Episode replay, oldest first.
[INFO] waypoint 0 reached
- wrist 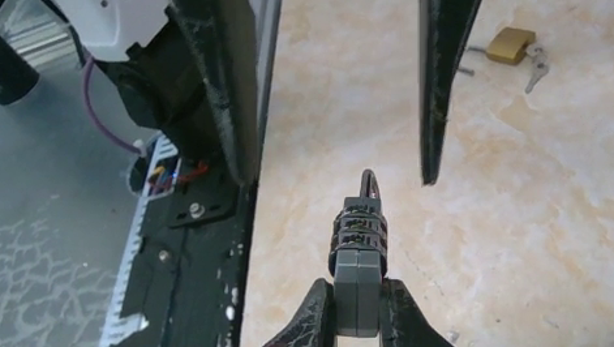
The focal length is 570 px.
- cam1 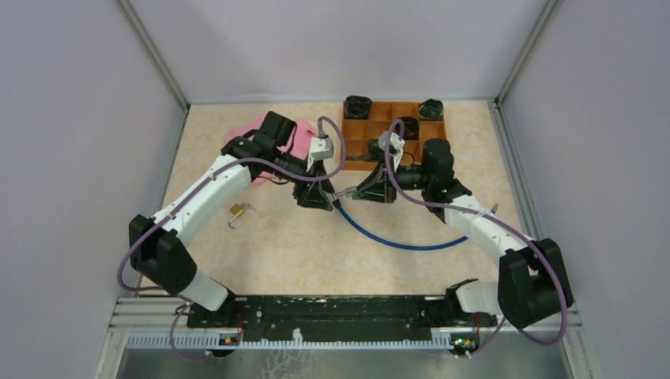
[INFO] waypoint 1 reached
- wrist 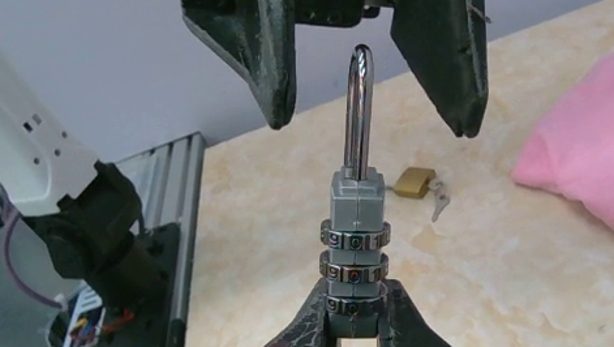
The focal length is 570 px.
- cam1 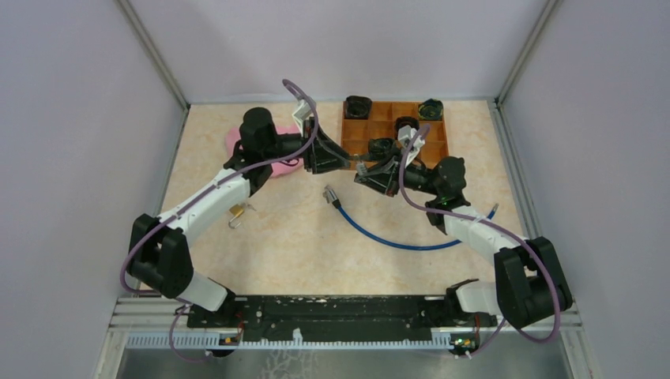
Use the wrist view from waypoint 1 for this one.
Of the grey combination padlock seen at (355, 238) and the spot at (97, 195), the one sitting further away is the spot at (97, 195).
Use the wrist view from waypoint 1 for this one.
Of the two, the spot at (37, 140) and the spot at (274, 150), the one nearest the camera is the spot at (37, 140).
